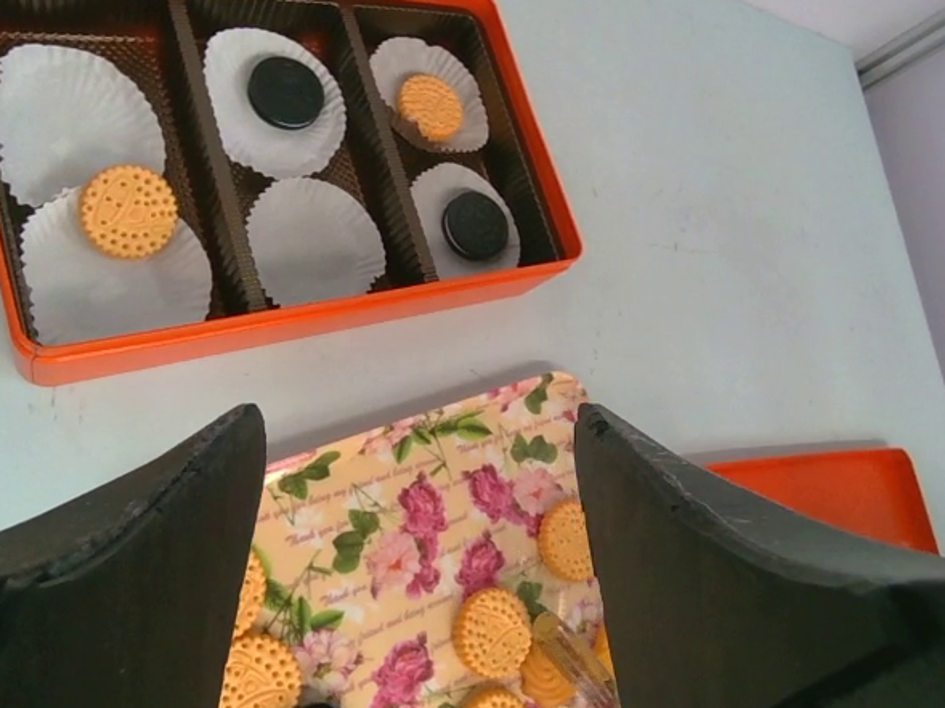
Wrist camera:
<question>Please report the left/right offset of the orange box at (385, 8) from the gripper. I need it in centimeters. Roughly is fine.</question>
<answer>left: 2</answer>
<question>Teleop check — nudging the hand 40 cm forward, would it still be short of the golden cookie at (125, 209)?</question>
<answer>No</answer>
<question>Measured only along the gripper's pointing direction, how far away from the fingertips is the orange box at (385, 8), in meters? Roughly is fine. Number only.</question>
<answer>0.36</answer>
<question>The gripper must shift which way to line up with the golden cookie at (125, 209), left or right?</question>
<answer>left</answer>
